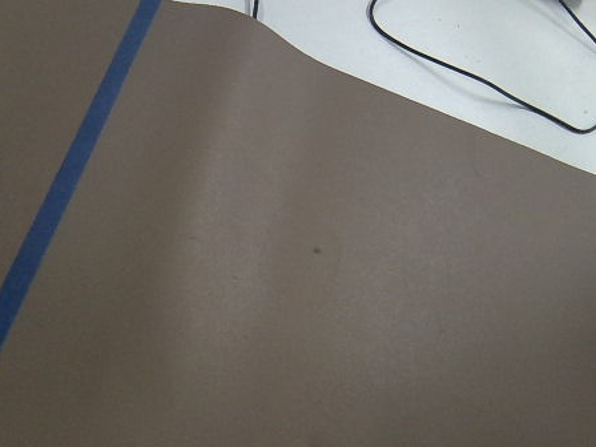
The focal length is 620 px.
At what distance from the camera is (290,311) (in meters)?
0.28

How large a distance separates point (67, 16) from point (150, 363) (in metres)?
0.18

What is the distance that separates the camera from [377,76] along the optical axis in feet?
1.70

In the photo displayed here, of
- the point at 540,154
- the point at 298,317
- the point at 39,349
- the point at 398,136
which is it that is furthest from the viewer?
the point at 540,154

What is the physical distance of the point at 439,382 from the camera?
0.29m

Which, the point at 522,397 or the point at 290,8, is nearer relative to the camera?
the point at 522,397

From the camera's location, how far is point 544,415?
305 mm

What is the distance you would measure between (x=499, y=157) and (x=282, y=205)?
0.14m

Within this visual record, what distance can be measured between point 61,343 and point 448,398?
0.570ft

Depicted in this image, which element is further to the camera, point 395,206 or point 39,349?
point 395,206

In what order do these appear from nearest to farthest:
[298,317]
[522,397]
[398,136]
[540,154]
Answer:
[298,317] → [522,397] → [398,136] → [540,154]

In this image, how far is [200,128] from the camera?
1.007 ft

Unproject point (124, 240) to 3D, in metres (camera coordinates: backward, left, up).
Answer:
(-0.268, 0.076, -0.007)

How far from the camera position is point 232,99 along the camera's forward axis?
322 mm

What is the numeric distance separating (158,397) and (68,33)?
0.19 metres

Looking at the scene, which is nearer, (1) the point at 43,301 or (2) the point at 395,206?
(1) the point at 43,301

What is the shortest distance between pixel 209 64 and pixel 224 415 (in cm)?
18.1

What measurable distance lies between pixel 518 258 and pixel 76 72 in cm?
24.9

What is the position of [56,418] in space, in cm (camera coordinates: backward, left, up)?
(-22.7, 9.1, -7.4)

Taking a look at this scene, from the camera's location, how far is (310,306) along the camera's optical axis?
28.6 centimetres

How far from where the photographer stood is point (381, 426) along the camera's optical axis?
27.3 centimetres

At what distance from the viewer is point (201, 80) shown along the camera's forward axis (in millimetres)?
320

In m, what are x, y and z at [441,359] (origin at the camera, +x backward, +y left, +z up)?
(-0.298, -0.067, -0.065)
